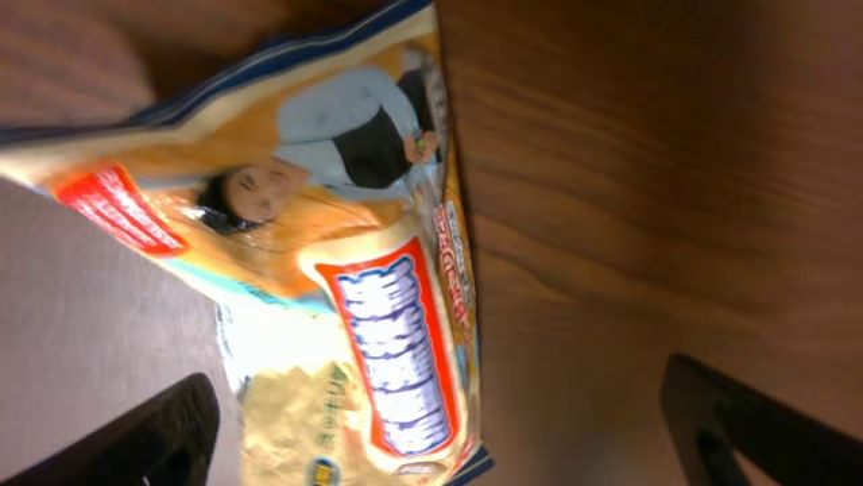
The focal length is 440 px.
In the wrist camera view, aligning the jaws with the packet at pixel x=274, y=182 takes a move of 0.041 m to the left and 0.037 m up.
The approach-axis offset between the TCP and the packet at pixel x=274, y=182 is 0.041 m.
